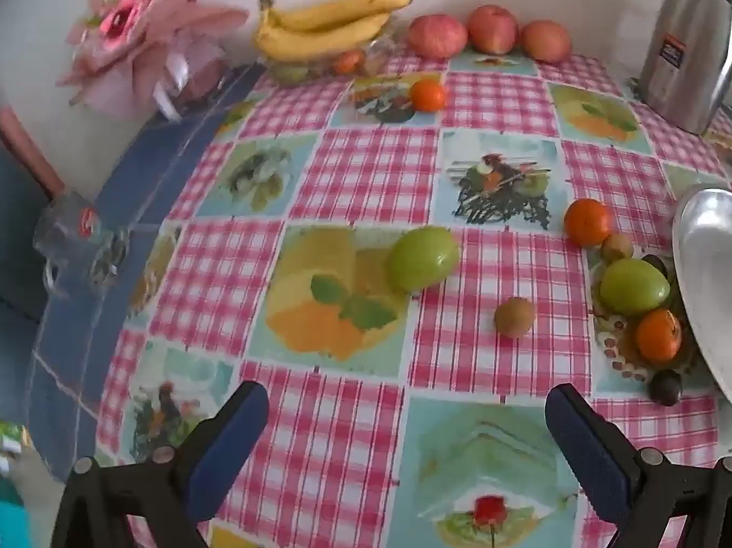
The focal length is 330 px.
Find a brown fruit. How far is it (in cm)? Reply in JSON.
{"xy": [514, 316], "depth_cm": 19.6}
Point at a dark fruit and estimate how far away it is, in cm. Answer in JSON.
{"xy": [665, 388], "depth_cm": 16.2}
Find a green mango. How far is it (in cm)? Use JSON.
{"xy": [635, 287], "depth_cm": 18.2}
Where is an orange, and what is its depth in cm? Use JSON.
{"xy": [589, 221], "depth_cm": 21.0}
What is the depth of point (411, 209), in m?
0.263
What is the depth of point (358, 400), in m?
0.200
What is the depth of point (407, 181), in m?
0.277
